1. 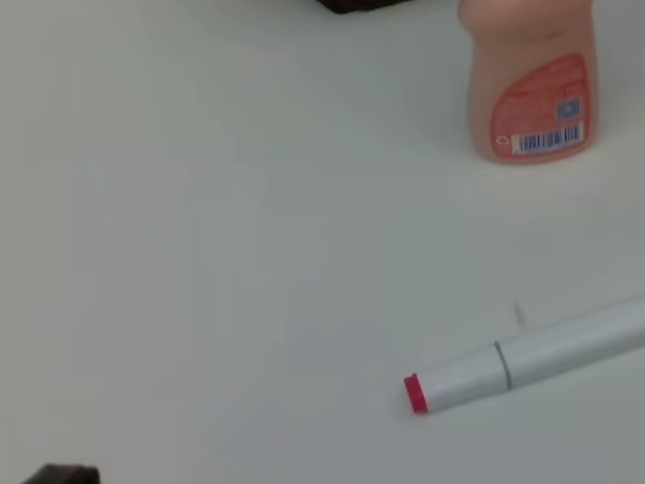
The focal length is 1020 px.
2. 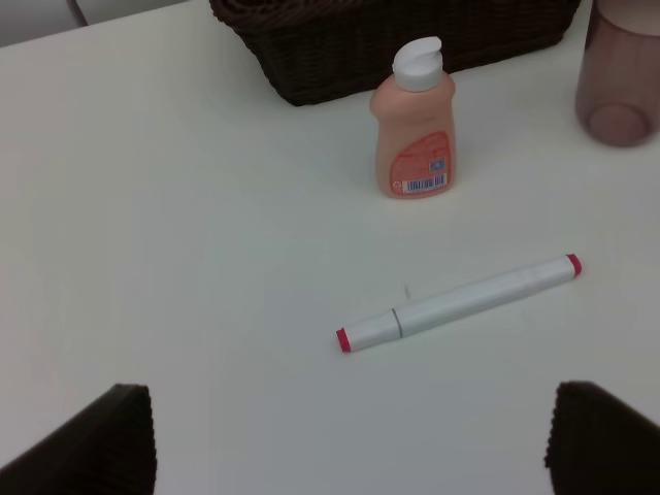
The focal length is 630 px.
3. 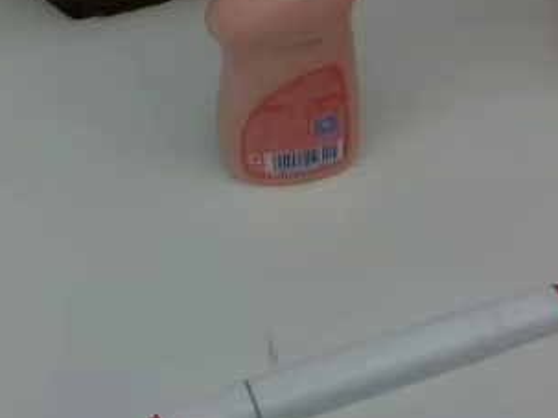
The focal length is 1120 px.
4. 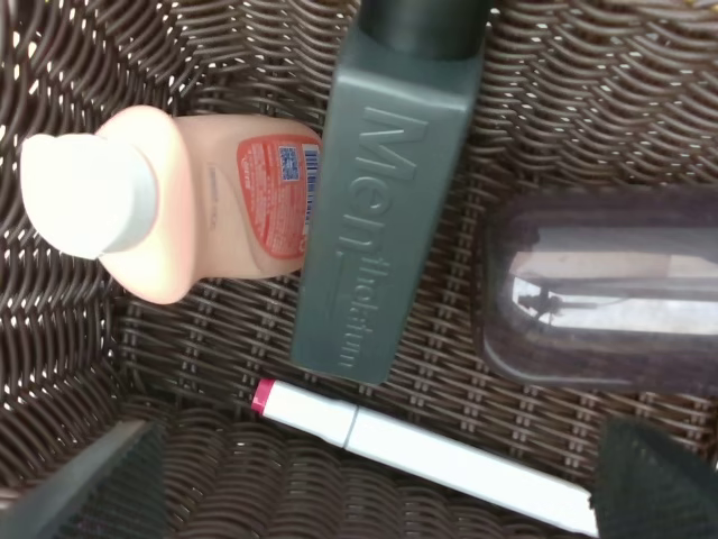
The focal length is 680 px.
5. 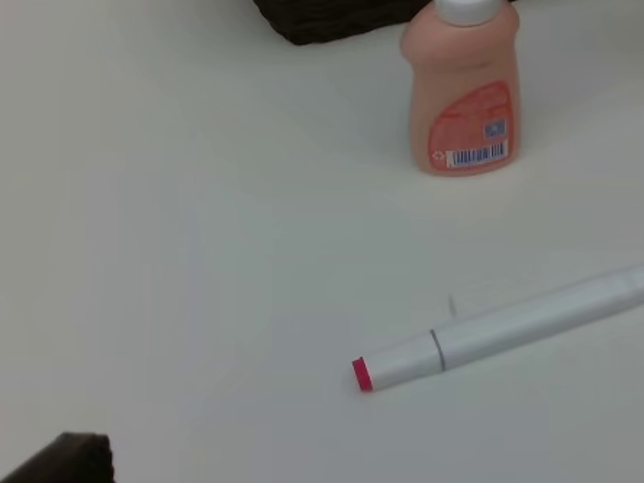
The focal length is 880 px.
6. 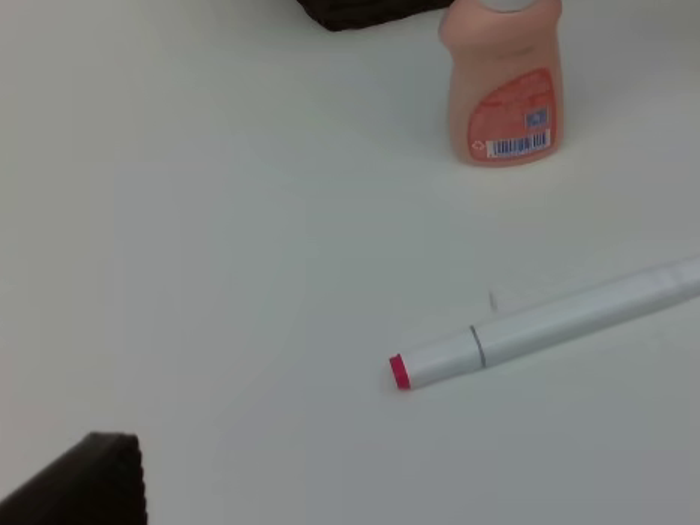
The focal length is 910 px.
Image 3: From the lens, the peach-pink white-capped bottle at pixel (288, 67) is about 40 centimeters away.
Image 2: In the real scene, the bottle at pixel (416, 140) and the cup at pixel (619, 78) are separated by 14 centimeters, point to point.
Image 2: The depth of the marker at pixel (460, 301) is 38 centimeters.
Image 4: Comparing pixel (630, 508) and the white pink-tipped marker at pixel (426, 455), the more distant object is the white pink-tipped marker at pixel (426, 455).
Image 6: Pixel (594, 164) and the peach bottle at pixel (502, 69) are 8 centimeters apart.
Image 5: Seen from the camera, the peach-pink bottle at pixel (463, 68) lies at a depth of 39 centimeters.
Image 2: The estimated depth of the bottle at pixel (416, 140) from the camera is 40 centimeters.
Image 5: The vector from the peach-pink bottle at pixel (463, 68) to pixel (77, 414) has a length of 23 centimeters.
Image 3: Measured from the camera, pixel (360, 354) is 39 centimeters away.
